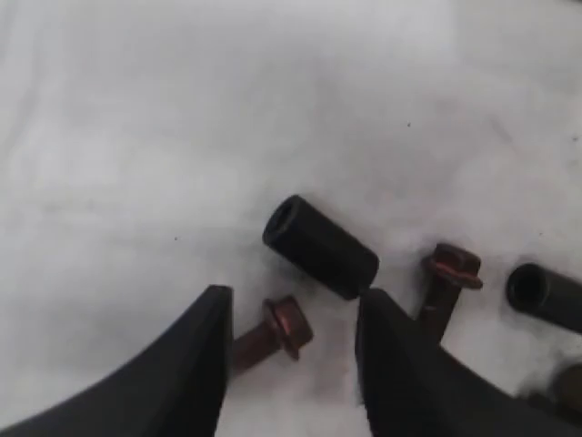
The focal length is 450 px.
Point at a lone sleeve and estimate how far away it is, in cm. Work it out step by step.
Position in the image: (319, 248)
Opposite edges: (304, 271), (339, 226)
Size in the image = √((339 - 304)² + (271 - 226)²) = 57 px
Physical size ≈ 1.8 cm
Depth = focal length × physical size / size in the image = 450 × 1.8 / 57 = 14.2 cm
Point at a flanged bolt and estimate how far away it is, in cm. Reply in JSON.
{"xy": [286, 328], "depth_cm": 13.7}
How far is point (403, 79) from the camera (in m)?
0.153
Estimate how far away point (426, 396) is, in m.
0.070
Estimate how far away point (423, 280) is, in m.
0.164
